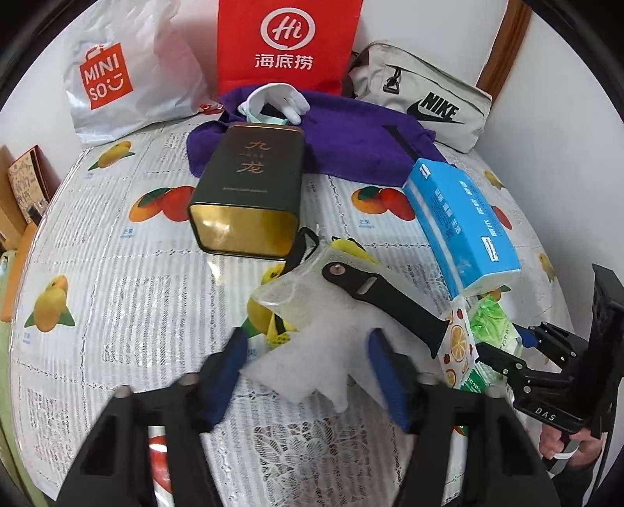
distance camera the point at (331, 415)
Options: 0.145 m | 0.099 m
0.145 m
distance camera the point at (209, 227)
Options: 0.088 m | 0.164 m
0.164 m
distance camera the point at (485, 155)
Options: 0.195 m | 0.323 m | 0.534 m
0.534 m
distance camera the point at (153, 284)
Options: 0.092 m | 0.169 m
0.169 m
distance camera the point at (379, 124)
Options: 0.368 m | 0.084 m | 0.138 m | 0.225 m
0.368 m
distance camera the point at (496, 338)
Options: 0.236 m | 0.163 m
0.163 m
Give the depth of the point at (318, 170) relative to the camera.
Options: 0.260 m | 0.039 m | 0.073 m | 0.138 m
0.260 m
